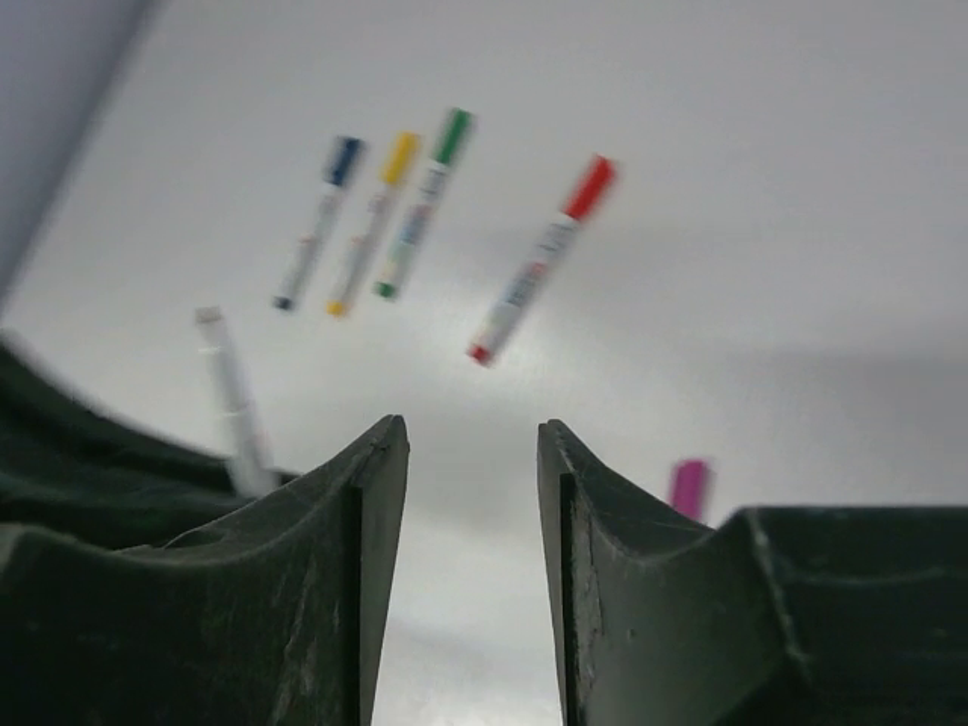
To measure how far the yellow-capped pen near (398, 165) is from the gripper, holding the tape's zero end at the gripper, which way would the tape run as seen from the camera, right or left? left
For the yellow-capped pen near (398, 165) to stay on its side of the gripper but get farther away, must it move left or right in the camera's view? left
